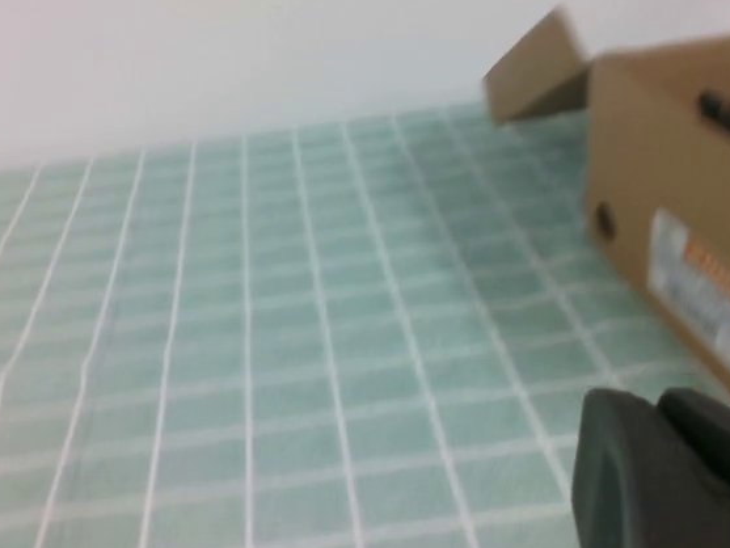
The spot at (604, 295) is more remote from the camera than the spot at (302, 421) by 3 inches.
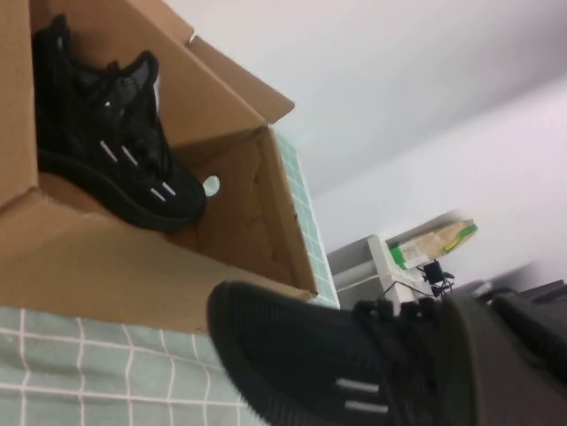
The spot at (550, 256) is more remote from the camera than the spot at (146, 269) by 58 inches.
